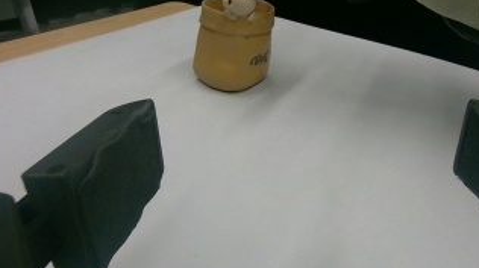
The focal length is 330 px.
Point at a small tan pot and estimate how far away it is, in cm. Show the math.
Pixel: (234, 40)
Opposite edges: (197, 40), (269, 48)
Size in the image = sqrt((269 - 197)^2 + (48 - 40)^2) = 72 px
Real size: about 7.3 cm
Depth = focal length * real size / size in the image = 330 * 7.3 / 72 = 33.5 cm
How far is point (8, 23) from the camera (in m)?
1.539
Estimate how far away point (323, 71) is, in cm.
41.7
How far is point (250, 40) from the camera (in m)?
0.318
